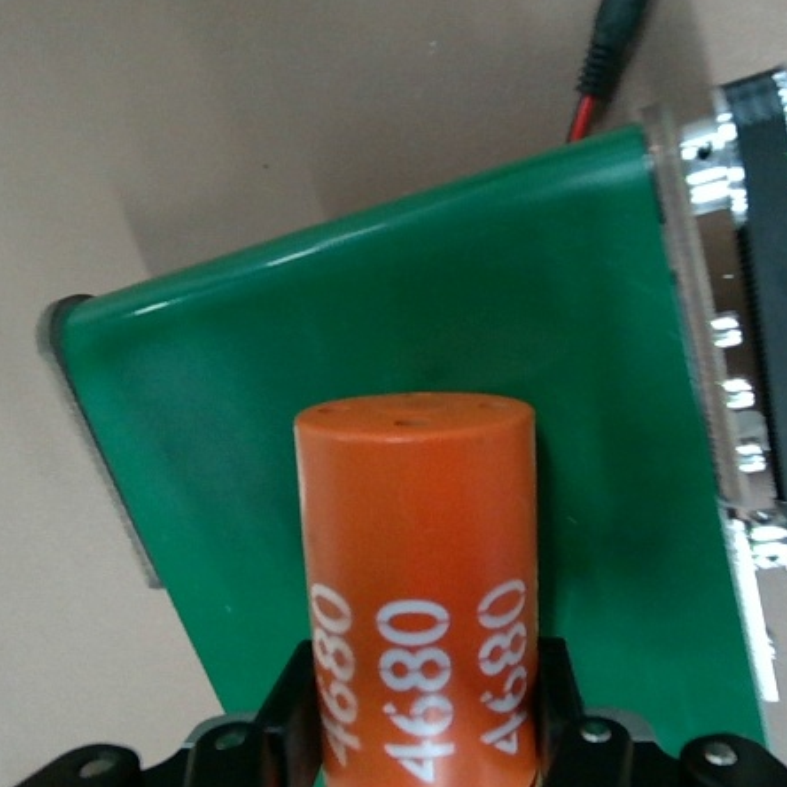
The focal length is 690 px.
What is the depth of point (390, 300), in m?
0.150
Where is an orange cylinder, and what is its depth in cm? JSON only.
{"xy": [413, 481], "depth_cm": 11.4}
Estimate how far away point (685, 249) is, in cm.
13.3
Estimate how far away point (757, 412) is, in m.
0.154
